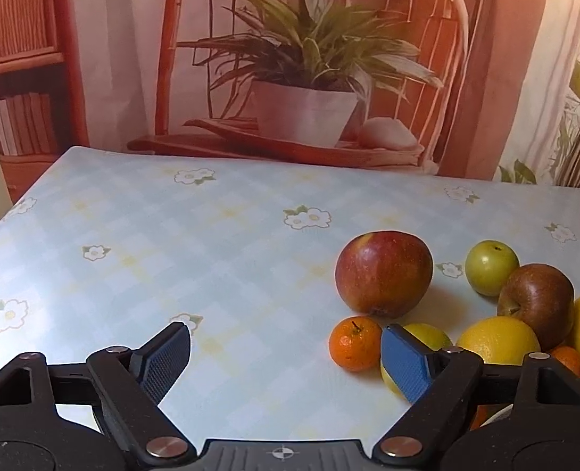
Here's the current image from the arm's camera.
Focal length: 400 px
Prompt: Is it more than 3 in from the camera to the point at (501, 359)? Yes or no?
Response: yes

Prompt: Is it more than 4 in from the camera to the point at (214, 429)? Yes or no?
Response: yes

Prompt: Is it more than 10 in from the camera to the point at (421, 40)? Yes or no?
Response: yes

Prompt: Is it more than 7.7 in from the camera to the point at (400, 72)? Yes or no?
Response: yes

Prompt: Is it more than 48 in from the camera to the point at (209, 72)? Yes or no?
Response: no

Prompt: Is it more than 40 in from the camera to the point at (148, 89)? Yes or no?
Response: no

